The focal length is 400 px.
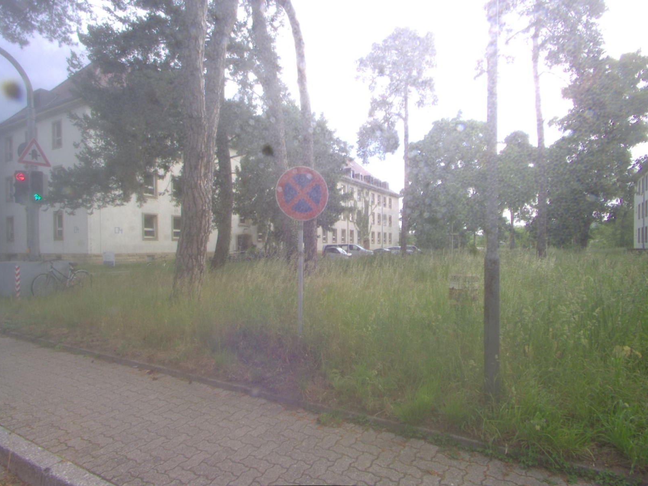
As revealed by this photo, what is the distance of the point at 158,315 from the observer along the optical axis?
547 centimetres

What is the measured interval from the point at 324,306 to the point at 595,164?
1789 inches

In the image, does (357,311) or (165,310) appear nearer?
(357,311)

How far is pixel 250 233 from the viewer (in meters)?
44.5

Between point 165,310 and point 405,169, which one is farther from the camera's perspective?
point 405,169

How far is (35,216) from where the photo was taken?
3411cm

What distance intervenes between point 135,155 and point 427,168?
42.6 m

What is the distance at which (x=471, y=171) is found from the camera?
5178 centimetres

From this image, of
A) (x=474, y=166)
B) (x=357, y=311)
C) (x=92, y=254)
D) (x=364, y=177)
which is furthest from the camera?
(x=364, y=177)

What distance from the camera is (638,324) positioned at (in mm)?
4190

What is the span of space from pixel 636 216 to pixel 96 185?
254ft

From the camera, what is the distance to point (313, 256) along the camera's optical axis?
41.6 feet

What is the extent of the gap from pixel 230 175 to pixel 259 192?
16.2m

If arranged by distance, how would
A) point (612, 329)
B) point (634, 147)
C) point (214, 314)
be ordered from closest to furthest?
1. point (612, 329)
2. point (214, 314)
3. point (634, 147)

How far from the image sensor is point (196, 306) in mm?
5727

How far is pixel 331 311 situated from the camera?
499 cm

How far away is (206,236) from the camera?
23.2 feet

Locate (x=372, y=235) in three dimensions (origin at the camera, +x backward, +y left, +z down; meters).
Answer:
(-74.96, -9.04, -1.39)

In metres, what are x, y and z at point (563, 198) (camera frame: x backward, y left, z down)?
(-42.68, -25.27, -4.47)

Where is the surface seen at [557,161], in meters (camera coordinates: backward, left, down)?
(-43.96, -25.24, -8.43)

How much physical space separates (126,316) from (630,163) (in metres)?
47.3

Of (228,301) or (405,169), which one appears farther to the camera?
(405,169)

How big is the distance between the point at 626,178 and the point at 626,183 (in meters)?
0.44
